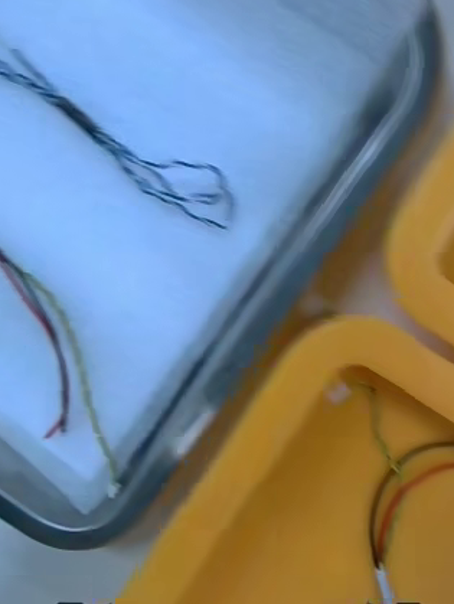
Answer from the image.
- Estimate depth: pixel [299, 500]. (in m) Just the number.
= 0.244
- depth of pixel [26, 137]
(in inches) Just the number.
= 9.6
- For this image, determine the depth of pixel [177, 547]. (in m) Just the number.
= 0.186
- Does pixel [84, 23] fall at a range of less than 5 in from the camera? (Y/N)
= N.
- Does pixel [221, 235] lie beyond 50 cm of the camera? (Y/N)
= N.
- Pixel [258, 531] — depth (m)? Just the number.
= 0.248
